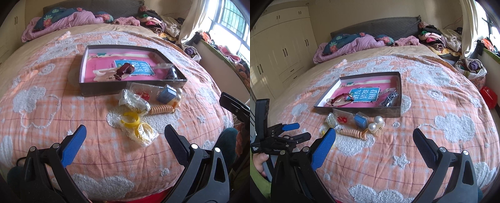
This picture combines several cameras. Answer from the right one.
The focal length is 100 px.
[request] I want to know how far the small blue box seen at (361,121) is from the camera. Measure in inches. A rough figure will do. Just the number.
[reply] 9
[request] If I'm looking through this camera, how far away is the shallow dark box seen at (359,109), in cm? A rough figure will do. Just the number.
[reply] 26
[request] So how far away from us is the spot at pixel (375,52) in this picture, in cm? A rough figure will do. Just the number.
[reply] 102
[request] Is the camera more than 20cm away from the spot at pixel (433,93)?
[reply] Yes
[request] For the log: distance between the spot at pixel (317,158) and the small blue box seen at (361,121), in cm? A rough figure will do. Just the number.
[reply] 16
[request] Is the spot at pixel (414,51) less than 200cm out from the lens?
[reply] Yes
